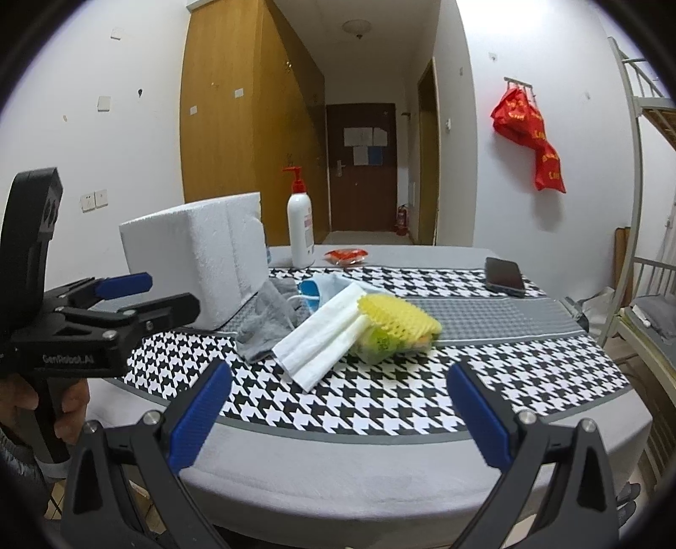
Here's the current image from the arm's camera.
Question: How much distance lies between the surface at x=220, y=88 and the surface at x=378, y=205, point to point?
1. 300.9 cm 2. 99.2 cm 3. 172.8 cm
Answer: 1.

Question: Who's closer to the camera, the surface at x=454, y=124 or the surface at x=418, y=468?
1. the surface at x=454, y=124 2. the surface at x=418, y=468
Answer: 2.

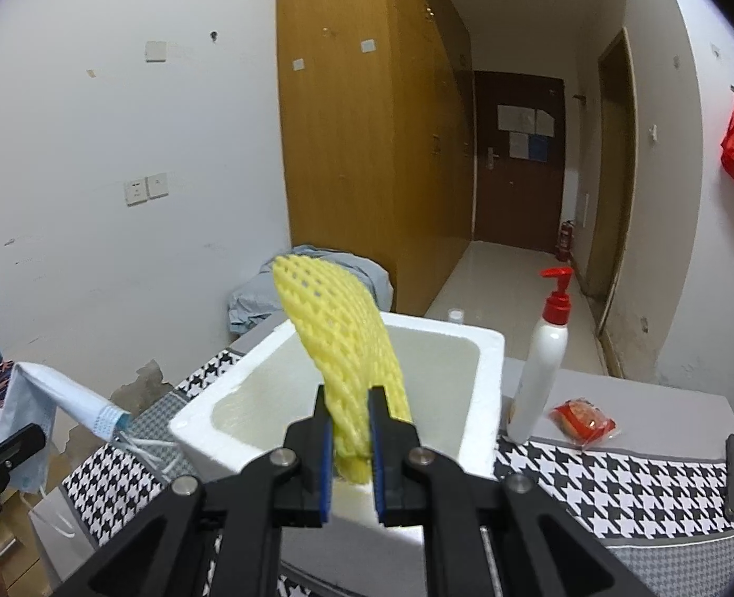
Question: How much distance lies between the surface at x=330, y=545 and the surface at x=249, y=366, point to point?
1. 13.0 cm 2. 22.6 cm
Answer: 1.

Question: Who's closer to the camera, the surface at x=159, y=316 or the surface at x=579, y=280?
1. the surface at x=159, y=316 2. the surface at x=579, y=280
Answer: 1.

